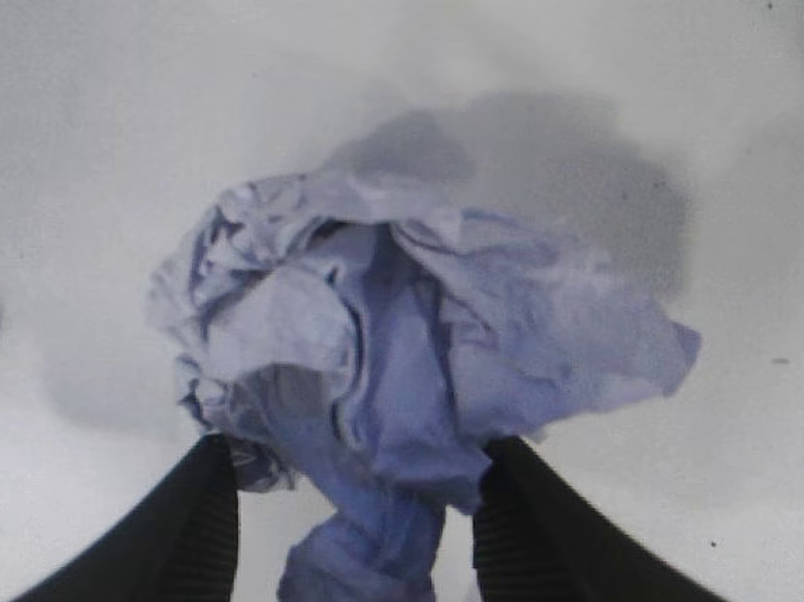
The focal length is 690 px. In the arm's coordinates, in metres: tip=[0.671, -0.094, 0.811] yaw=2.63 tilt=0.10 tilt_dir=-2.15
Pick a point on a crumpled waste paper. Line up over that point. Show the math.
Crumpled waste paper: pixel (384, 338)
Going straight down, the gripper lands at: (352, 454)
Error right in the image ~ 0.004 m
Error up in the image ~ 0.030 m
Image right, in the arm's axes = (cos(yaw), sin(yaw)) = (cos(2.63), sin(2.63)) = (-0.872, 0.490)
Image up, in the arm's axes = (-sin(yaw), cos(yaw)) = (-0.490, -0.872)
Move = error right * image right + error up * image up = 0.004 * (-0.872, 0.490) + 0.030 * (-0.490, -0.872) = (-0.018, -0.024) m
New position = tip + move = (0.671, -0.094) + (-0.018, -0.024) = (0.653, -0.118) m
Distance to move = sqrt((-0.018)**2 + (-0.024)**2) = 0.030 m
Lined up before the move (within 0.02 m)? 0.030 >= 0.02, so no
